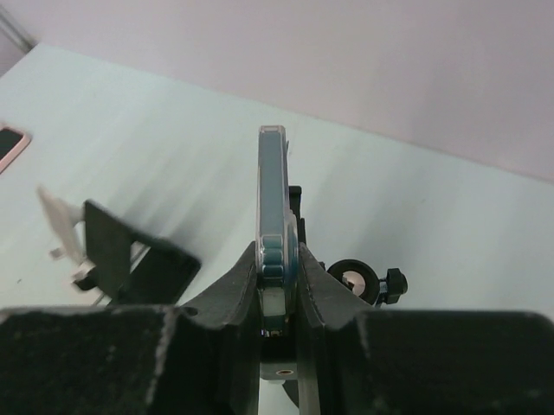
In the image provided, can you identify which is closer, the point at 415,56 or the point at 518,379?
the point at 518,379

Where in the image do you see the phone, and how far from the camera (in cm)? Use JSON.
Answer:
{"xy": [272, 199], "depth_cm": 11.6}

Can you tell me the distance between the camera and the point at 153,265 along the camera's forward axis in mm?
399

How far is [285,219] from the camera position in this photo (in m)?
0.112

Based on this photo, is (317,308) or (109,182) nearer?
(317,308)

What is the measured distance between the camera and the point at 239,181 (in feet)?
1.446

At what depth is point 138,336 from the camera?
0.107 ft

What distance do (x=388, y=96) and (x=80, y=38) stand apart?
568 millimetres

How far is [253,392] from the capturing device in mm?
87

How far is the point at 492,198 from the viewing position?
0.356 meters

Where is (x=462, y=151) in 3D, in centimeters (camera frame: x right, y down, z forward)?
(19.7, -6.3, 36.5)

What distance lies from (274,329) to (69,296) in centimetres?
39.1

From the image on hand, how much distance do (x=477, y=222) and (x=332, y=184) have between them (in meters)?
0.159

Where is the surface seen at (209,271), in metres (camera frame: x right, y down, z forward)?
(-0.082, 0.070, 0.388)

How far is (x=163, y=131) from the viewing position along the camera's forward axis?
520 mm

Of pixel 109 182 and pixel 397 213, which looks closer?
pixel 397 213

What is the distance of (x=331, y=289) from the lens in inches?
3.59

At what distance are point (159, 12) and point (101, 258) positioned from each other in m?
0.315
